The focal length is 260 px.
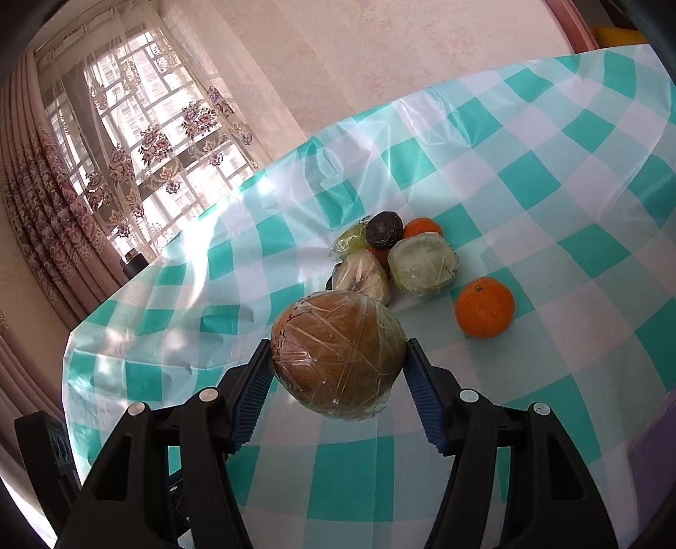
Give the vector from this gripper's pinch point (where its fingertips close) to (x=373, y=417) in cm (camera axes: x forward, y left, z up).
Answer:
(2.3, -2.1, -5.3)

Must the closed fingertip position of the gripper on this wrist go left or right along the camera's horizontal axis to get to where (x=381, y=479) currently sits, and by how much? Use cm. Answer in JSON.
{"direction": "right", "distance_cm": 2.3}

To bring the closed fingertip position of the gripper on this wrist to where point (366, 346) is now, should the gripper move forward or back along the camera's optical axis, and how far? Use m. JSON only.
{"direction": "back", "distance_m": 0.034}

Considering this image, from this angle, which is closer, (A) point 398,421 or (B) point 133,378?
(A) point 398,421

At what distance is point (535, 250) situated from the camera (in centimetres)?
17.7

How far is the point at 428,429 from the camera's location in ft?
0.249

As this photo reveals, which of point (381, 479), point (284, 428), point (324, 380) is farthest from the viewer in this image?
point (284, 428)

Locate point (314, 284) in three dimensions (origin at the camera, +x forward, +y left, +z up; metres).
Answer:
(0.339, 0.033, -0.006)

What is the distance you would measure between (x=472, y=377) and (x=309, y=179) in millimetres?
304

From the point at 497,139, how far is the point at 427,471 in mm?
332

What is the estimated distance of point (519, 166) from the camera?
0.214 meters

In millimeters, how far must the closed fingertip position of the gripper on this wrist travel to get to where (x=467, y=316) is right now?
83

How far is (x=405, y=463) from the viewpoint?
0.380 feet

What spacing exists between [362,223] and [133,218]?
39.69 inches

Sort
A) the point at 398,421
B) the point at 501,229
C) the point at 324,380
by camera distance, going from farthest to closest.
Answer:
the point at 501,229
the point at 398,421
the point at 324,380

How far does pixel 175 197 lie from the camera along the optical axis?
928 mm

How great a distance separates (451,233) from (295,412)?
23.0cm

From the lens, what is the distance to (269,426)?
0.188 metres

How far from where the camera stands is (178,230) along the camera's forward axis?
1.103 m

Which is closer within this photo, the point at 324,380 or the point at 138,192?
the point at 324,380

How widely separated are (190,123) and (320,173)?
3.219ft

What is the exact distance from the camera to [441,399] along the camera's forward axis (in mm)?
73

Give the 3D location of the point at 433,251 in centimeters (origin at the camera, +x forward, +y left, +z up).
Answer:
(20.6, -7.8, 2.4)

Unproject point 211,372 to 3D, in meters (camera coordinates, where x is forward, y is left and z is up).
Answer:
(0.307, 0.174, -0.125)

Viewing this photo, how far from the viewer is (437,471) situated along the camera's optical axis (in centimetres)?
10.2

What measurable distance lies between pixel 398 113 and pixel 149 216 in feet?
3.457

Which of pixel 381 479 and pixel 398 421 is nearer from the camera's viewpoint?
pixel 381 479
